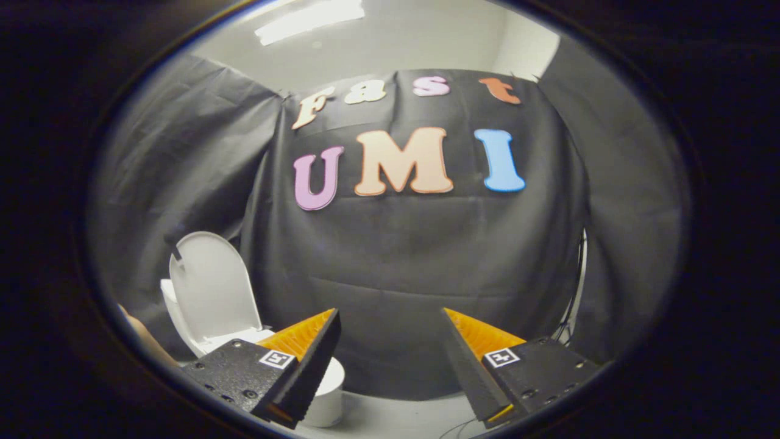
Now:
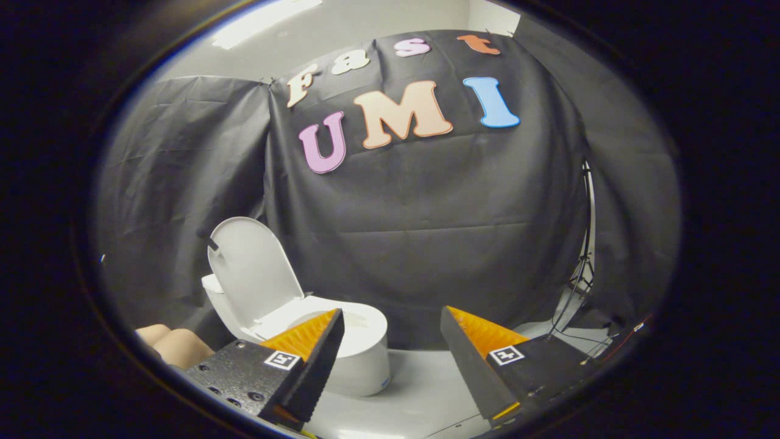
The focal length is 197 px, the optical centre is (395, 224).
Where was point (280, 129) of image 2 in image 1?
[279, 150]
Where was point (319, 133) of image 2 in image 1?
[313, 166]
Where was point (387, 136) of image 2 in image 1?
[382, 185]
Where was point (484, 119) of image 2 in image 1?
[487, 180]
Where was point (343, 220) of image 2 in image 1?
[316, 265]
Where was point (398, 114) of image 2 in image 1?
[398, 162]
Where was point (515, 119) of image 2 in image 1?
[521, 183]
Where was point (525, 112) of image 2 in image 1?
[532, 175]
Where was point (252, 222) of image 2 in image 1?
[223, 243]
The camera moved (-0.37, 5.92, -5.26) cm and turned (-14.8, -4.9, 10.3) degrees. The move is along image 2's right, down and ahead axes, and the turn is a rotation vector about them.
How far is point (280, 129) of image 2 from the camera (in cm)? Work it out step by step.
Same point in image 1: (279, 150)
Lens distortion: too large to triangulate
Estimated depth ≈ 85.5 cm
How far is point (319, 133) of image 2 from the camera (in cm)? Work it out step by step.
Same point in image 1: (313, 166)
Lens distortion: too large to triangulate
Estimated depth ≈ 80.1 cm
